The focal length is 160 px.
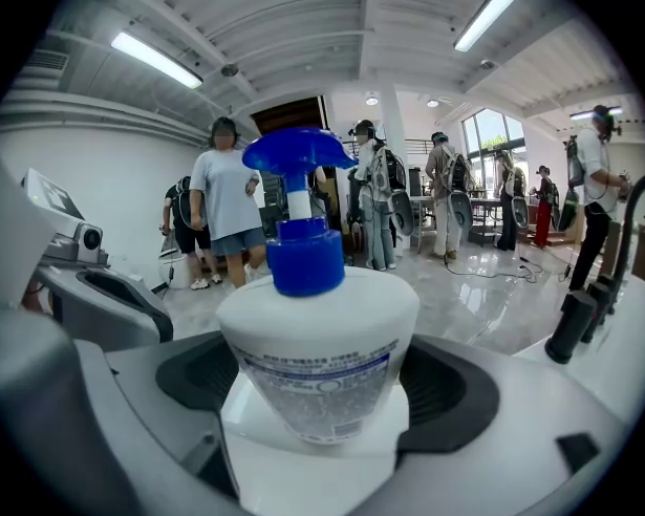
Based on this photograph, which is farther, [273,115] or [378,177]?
[273,115]

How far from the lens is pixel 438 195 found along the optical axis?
1666mm

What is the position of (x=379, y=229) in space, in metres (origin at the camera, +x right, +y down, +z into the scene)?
(0.602, -0.306, 1.627)

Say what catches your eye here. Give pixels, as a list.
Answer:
- bottle (319, 350)

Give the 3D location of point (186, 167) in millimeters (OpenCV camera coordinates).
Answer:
(-2619, -1759, 2231)

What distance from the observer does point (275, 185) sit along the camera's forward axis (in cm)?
251.7

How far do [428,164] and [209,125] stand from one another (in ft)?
12.115

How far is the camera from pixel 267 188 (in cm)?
255.7

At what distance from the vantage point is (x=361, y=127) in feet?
4.576

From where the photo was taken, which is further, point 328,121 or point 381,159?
point 328,121

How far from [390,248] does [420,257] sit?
60.8 centimetres

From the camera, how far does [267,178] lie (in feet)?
8.244

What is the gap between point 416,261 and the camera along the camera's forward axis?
1858 millimetres

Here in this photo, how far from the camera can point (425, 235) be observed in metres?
3.004

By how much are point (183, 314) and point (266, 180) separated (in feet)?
7.711

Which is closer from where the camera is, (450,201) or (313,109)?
(450,201)

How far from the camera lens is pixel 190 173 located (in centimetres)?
235.6

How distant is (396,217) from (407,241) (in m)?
0.967
